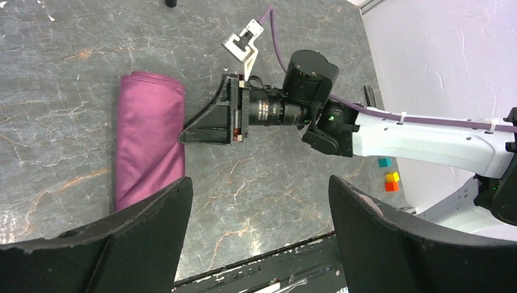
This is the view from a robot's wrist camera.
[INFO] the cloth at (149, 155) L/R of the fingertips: Left.
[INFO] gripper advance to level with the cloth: 0.15 m.
